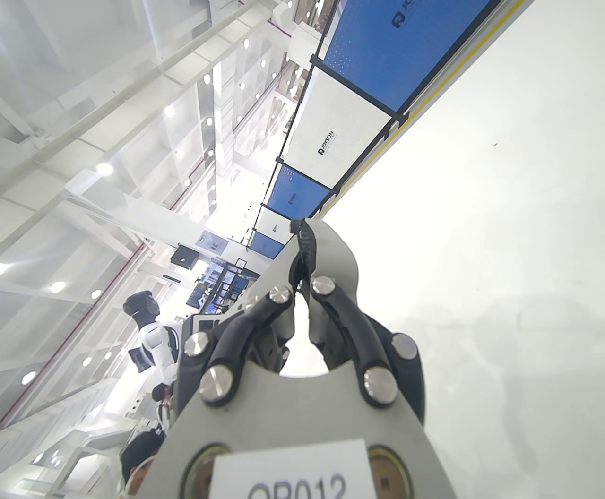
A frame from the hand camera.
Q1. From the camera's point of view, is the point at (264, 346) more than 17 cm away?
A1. No

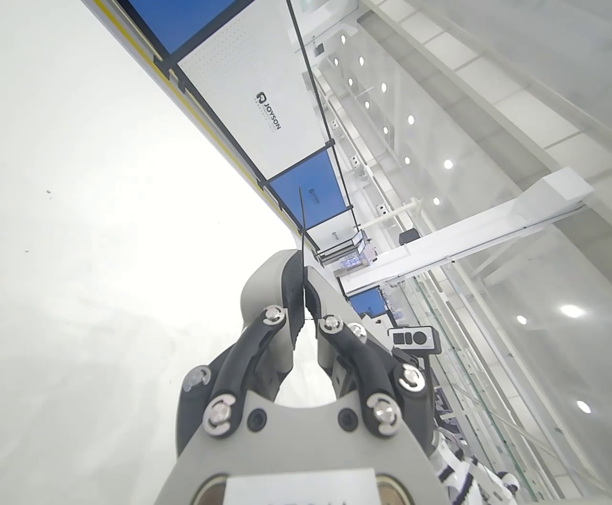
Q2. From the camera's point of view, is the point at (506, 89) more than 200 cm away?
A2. Yes

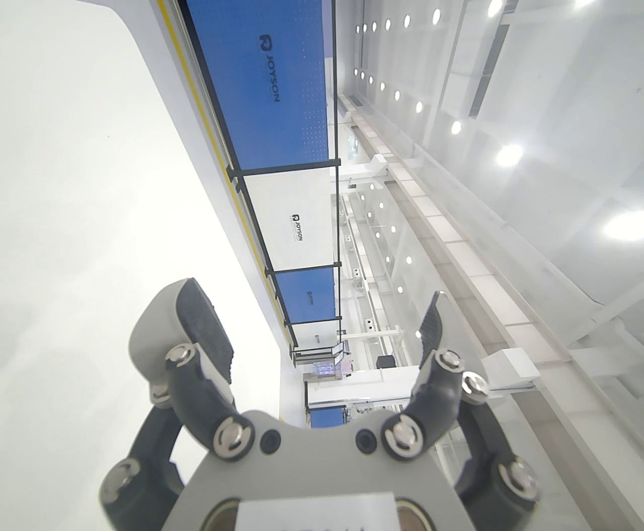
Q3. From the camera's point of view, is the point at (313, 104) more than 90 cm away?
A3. Yes

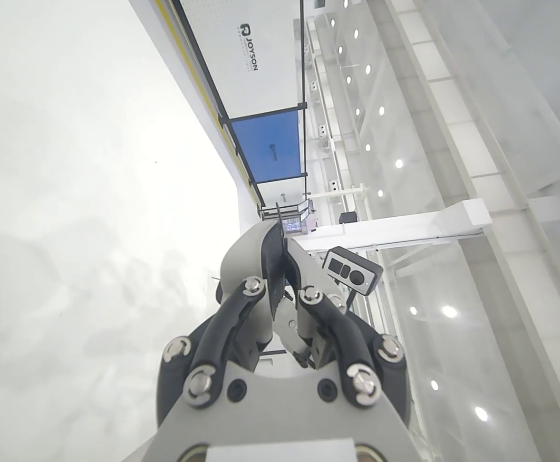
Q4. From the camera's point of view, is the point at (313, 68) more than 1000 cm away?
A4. No

